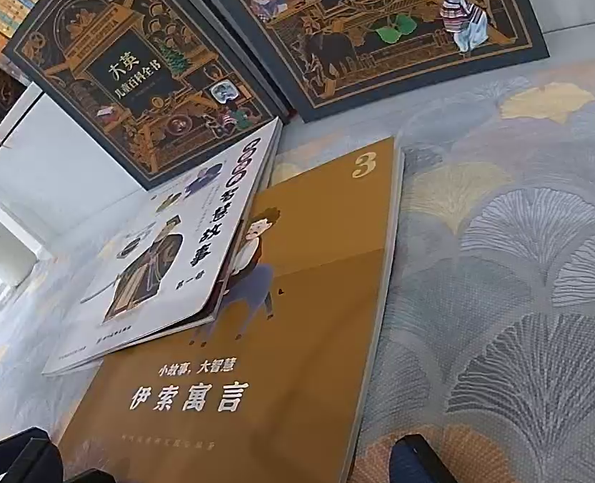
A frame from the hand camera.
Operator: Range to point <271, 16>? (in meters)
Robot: Roughly 0.288 m from the viewpoint.
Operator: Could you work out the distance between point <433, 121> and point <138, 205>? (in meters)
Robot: It's about 0.327 m.
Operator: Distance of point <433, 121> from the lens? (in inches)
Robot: About 9.6 in from the camera.
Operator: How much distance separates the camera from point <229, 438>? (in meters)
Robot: Its depth is about 0.137 m.
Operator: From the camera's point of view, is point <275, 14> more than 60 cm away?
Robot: No.
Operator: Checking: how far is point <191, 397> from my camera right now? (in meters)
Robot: Roughly 0.163 m from the viewpoint.
